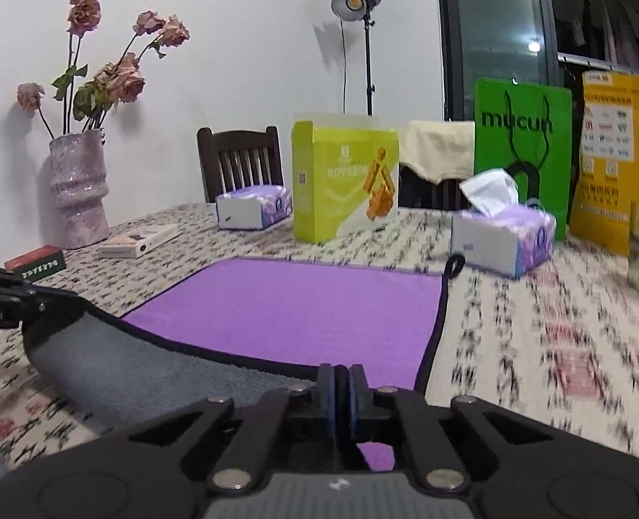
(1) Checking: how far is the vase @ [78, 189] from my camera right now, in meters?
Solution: Roughly 0.618 meters from the viewpoint.
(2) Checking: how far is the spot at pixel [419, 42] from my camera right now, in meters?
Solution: Roughly 1.760 meters from the viewpoint.
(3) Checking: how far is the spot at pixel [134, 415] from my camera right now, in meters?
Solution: Roughly 0.155 meters from the viewpoint.
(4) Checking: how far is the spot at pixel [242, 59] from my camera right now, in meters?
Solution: Roughly 1.211 meters from the viewpoint.
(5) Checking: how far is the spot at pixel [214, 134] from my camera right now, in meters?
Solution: Roughly 1.128 meters from the viewpoint.
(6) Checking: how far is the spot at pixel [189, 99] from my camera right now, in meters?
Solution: Roughly 1.024 meters from the viewpoint.
